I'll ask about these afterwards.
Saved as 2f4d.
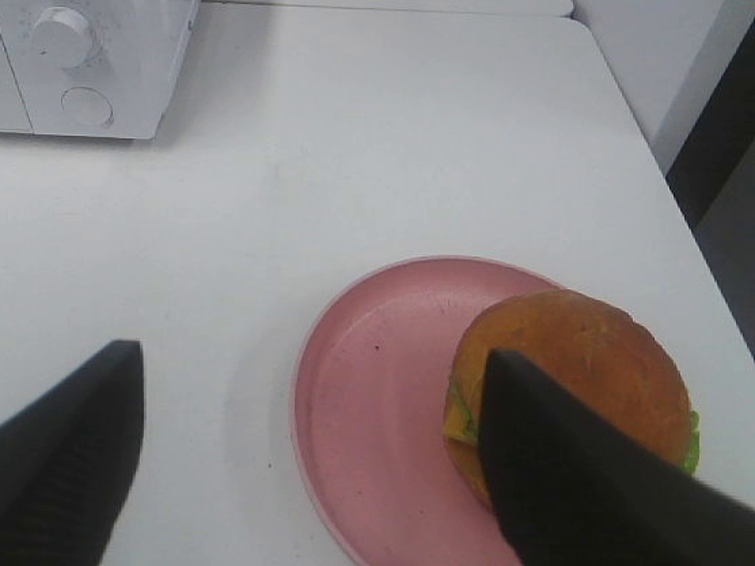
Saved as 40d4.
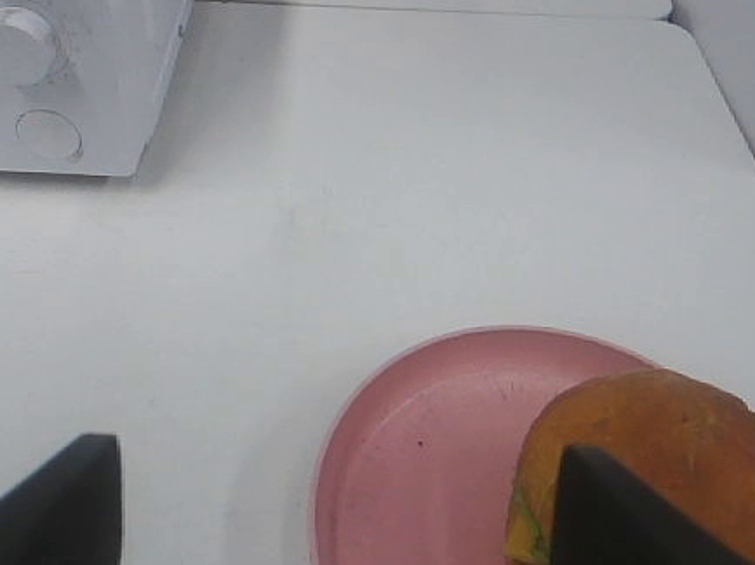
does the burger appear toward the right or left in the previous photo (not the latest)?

right

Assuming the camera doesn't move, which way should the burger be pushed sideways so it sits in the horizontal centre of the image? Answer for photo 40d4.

left

